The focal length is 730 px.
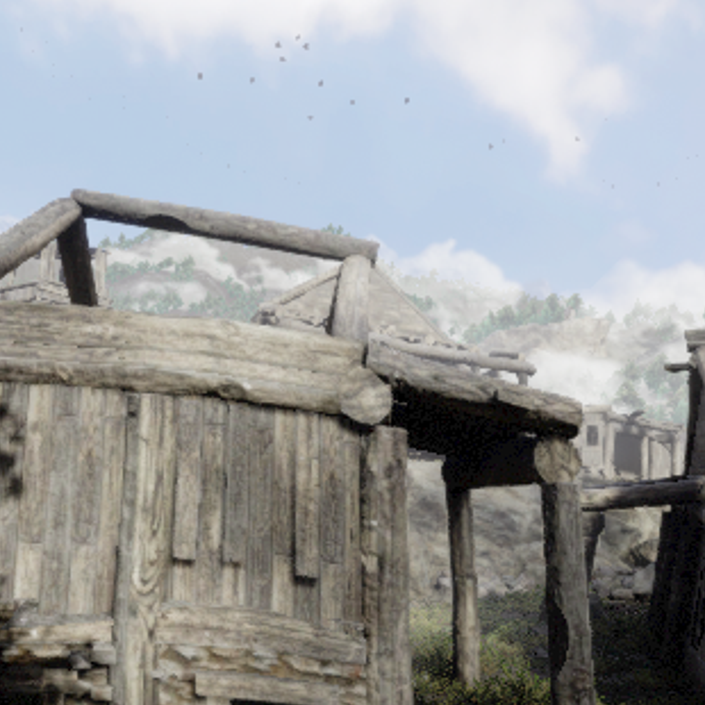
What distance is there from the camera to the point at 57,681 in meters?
6.57

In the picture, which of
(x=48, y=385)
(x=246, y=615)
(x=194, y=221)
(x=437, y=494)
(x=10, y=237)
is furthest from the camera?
(x=437, y=494)

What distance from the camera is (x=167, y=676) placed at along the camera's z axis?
266 inches

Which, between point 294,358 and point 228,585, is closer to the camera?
point 228,585

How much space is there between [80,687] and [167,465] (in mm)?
2243

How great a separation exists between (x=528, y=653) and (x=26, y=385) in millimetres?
10843

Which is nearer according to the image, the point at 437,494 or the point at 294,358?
the point at 294,358

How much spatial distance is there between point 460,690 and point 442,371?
6.47 m

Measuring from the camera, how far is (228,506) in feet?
23.6

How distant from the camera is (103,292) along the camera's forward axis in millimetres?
35045

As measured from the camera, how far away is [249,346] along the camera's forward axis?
7.68 meters

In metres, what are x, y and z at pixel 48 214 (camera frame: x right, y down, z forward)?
(-4.50, -1.95, 11.66)

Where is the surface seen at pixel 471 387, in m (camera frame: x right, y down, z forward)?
(1.27, 0.40, 7.68)

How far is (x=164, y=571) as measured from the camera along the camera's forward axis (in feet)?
23.0

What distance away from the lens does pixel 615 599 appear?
21.4 meters

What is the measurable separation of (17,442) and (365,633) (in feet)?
12.7

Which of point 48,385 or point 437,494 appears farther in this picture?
point 437,494

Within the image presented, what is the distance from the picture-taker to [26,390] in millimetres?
7358

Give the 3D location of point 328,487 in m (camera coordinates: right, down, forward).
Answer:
(-0.24, 1.41, 7.37)

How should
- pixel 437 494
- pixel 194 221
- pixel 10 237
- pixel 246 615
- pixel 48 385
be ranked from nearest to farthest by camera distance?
pixel 246 615 → pixel 48 385 → pixel 10 237 → pixel 194 221 → pixel 437 494

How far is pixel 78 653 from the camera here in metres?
6.67

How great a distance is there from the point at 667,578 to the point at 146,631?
12.1 meters

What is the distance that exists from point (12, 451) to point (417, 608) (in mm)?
14784
